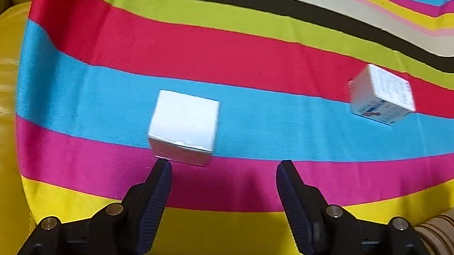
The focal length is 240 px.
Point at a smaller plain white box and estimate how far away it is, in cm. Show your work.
Position in the image: (183, 124)
Edge pixels: (150, 121), (215, 135)
Span in the image = √((215 − 150)² + (135 − 121)²) = 66 px
Actual span ≈ 3.9 cm
Distance = focal length × actual span ÷ span in the image = 240 × 3.9 ÷ 66 = 14.2 cm
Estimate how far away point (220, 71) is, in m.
0.211
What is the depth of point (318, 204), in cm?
8.1
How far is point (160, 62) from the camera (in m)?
0.202
